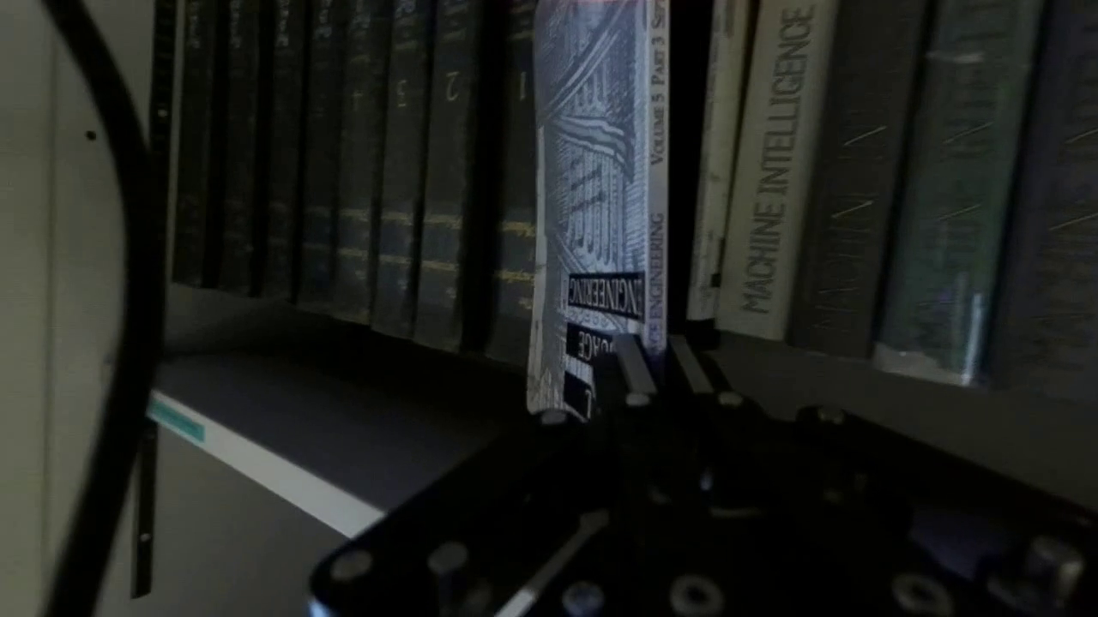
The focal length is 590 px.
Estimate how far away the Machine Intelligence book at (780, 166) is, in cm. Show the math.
Real size ≈ 3.9 cm
Edge pixels: (738, 160), (812, 171)
Size in pixels = √((812 - 738)² + (171 - 160)²) = 75 px
Distance = focal length · real size / size in pixels = 590 · 3.9 / 75 = 30.7 cm
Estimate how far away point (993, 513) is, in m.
0.094
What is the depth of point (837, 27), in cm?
29.6
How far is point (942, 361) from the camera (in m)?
0.265
